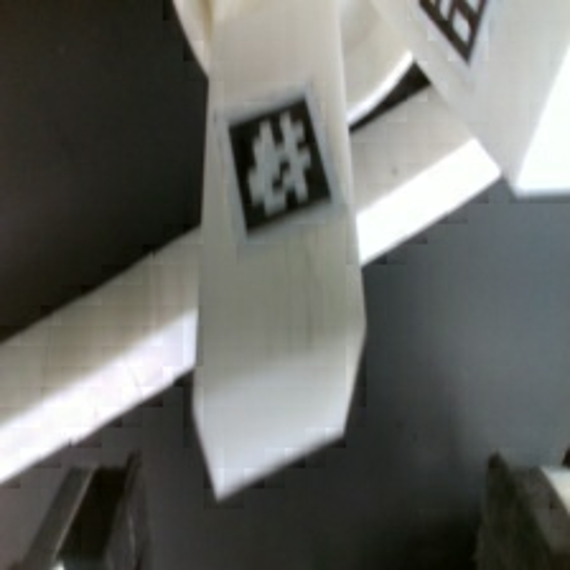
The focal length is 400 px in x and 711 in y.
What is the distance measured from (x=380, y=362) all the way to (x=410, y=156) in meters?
0.123

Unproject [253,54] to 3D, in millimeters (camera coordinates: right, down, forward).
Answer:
(-9, -33, 106)

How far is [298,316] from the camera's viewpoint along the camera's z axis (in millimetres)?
83

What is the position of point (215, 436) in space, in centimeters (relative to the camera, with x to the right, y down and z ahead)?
(-1.6, 1.8, 8.4)

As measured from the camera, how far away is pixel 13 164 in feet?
0.522

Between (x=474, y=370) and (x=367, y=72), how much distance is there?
221 mm

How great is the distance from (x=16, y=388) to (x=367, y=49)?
0.174m

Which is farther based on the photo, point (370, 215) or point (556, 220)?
point (556, 220)

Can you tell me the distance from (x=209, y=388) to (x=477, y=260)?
0.231m

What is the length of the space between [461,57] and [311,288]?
0.057 meters

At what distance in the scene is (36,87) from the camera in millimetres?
149

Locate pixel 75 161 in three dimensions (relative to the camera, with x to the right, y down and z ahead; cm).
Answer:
(-8.8, -2.7, 16.5)

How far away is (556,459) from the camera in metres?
0.449

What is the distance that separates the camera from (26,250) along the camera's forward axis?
0.579 feet

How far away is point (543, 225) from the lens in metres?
0.264

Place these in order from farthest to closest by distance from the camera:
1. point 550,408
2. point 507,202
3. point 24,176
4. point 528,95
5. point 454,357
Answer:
point 550,408
point 454,357
point 507,202
point 24,176
point 528,95

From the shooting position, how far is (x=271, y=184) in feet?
0.305

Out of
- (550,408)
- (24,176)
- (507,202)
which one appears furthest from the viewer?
(550,408)

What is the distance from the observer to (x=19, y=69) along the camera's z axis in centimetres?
14.5

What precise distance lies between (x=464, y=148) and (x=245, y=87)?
0.374 ft

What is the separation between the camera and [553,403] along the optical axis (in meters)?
0.386

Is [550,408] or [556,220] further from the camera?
[550,408]

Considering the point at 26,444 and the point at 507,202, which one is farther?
the point at 507,202
